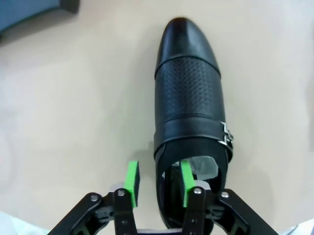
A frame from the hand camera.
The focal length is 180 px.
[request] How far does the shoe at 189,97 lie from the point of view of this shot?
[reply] 175 mm
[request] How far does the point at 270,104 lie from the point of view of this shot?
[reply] 234 mm
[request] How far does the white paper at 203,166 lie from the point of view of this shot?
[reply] 156 mm
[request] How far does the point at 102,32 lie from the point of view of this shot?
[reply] 242 mm
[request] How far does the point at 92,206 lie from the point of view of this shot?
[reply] 87 mm
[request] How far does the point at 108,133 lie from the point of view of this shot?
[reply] 250 mm
